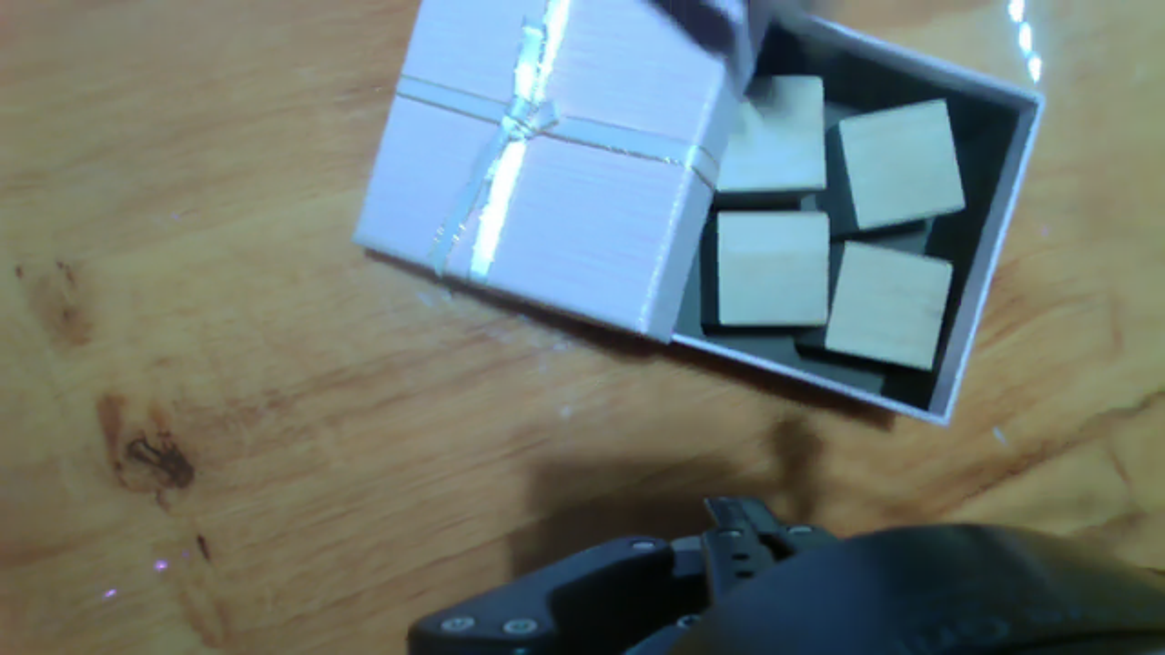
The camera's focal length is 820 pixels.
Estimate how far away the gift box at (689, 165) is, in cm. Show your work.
Actual size ≈ 27.2 cm
Edge pixels: (401, 78), (997, 258)
Apparent size = √((997 - 401)² + (258 - 78)²) = 623 px
Distance from the camera = focal length × actual size / apparent size = 820 × 27.2 / 623 = 35.8 cm
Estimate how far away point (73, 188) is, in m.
0.395
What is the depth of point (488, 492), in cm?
41.3
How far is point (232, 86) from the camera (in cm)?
39.9
